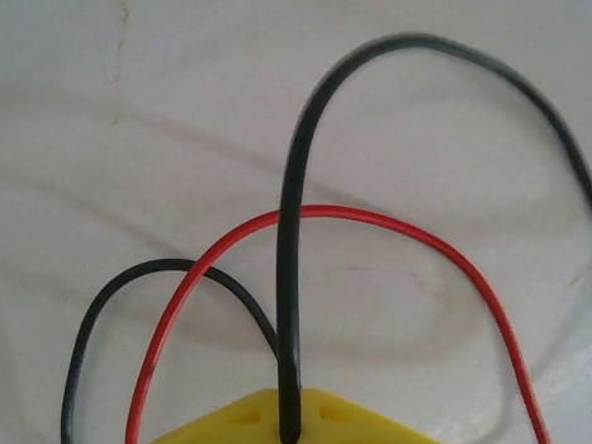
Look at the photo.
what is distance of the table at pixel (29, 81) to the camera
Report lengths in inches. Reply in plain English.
Roughly 5.5 in.
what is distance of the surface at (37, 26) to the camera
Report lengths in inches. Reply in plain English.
Roughly 5.5 in.
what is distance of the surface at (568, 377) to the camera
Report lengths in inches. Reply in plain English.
Roughly 5.6 in.
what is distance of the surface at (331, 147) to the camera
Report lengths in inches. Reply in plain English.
Roughly 5.5 in.
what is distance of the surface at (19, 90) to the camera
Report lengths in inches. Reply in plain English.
Roughly 5.5 in.
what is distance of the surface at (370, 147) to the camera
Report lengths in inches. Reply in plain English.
Roughly 5.6 in.
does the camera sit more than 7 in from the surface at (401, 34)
No.
